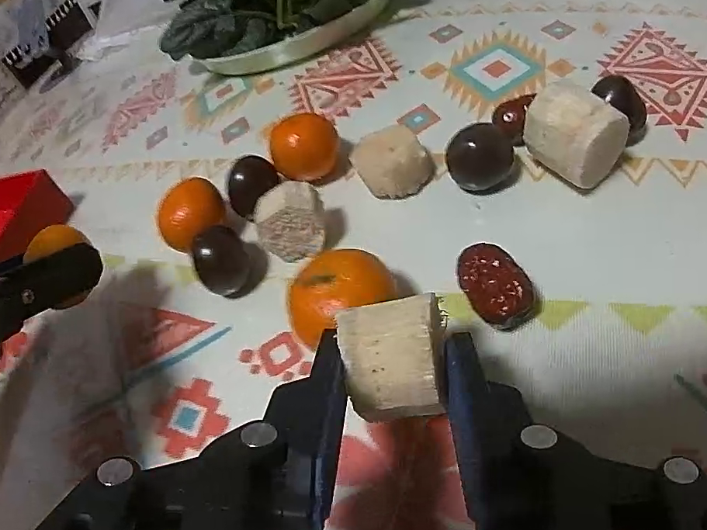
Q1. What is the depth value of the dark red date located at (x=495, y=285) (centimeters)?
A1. 14.3 centimeters

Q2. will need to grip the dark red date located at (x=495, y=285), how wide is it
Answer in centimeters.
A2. 1.9 centimeters

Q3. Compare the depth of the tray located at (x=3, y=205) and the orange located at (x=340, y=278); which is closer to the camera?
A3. the orange

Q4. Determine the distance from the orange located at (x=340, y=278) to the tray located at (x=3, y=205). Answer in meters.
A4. 0.334 meters

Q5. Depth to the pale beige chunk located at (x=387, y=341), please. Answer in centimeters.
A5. 10.8 centimeters

